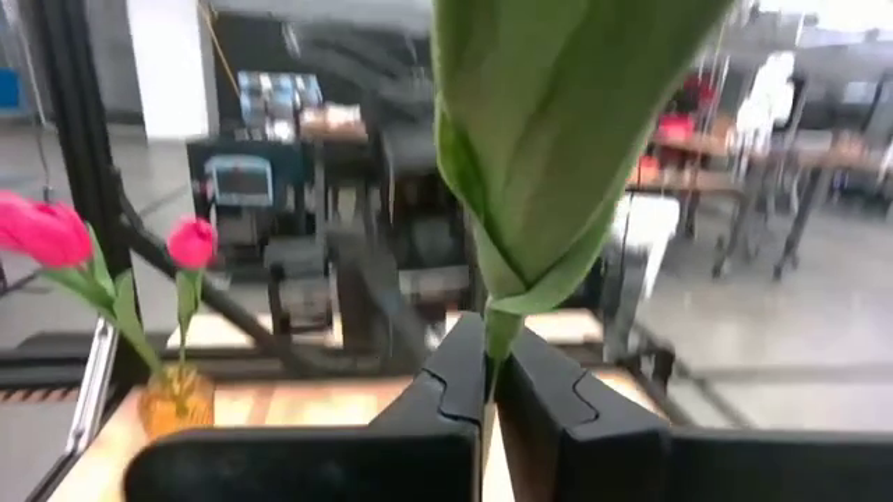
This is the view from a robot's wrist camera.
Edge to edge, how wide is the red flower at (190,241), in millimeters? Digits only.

35

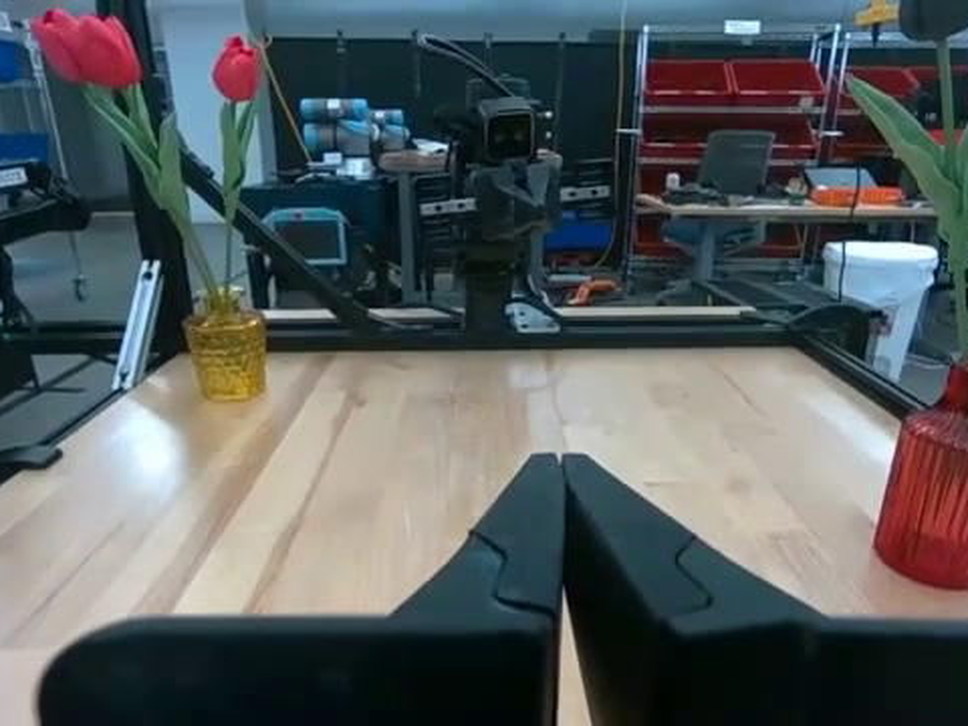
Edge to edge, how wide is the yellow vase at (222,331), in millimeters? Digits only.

67

